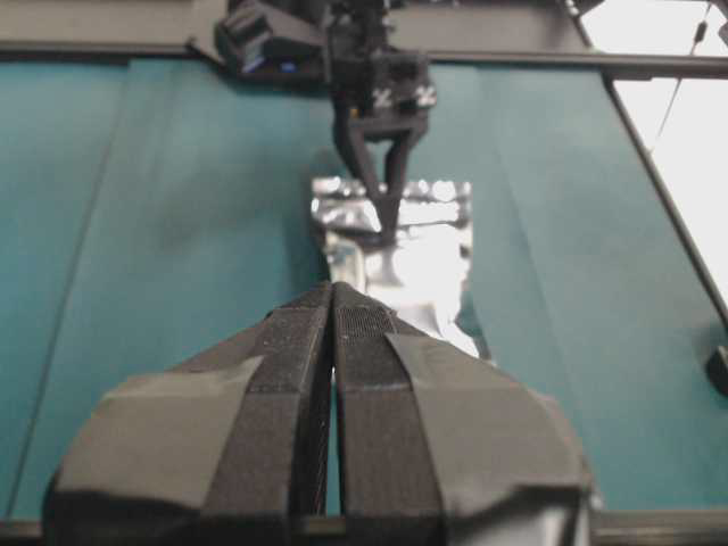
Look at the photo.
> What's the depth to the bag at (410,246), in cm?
52.2 cm
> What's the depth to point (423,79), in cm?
46.7 cm
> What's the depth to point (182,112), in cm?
64.3 cm
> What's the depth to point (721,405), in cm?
46.1 cm
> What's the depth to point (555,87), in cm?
71.5 cm
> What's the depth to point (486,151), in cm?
63.0 cm
